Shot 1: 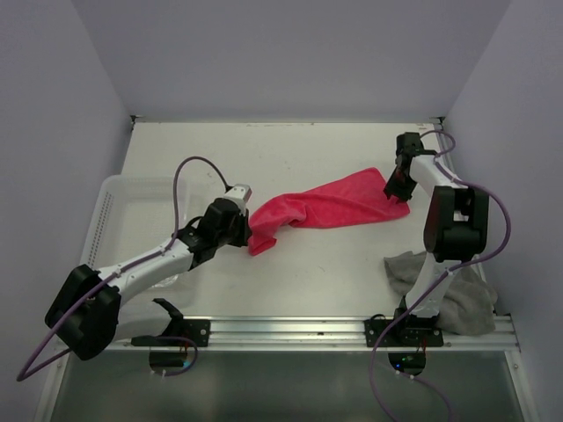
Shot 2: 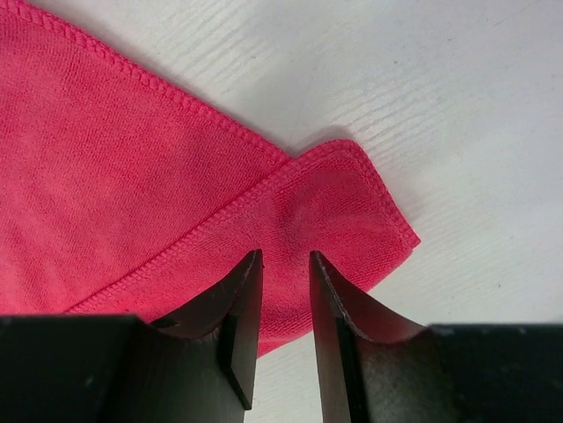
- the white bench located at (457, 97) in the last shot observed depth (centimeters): 14.6
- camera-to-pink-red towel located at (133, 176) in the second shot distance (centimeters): 16.0
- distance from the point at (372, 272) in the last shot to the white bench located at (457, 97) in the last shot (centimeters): 9.1
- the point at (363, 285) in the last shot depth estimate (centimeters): 18.5
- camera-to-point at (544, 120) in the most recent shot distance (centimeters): 15.1
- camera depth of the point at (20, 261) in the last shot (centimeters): 18.1
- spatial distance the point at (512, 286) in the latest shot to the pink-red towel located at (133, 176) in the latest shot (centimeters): 21.2
